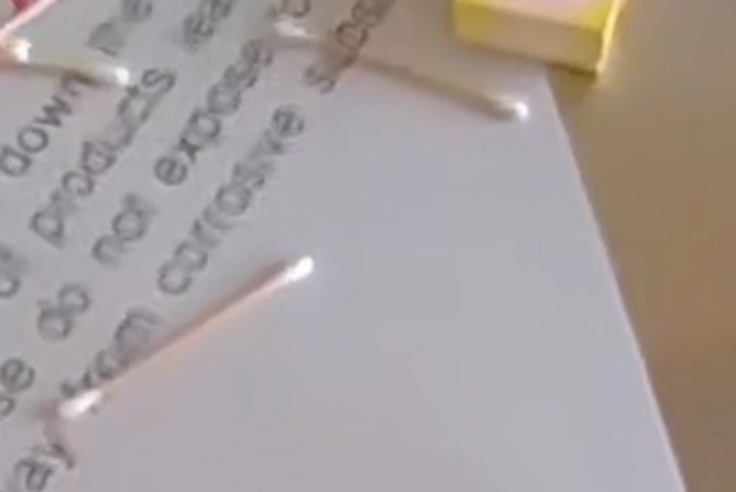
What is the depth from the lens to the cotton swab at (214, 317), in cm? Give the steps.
Edges: (57, 419), (315, 260)
True size parallel to the image plane: about 7.5 cm
Size in pixels = sqrt((315 - 57)^2 + (419 - 260)^2) = 303 px
Focal length: about 1720 px
Depth = focal length * true size / size in pixels = 1720 * 7.5 / 303 = 42.6 cm
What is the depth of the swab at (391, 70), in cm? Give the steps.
Edges: (273, 25), (529, 117)
True size parallel to the image plane: about 7.2 cm
Size in pixels = sqrt((529 - 273)^2 + (117 - 25)^2) = 272 px
Depth = focal length * true size / size in pixels = 1720 * 7.2 / 272 = 45.5 cm
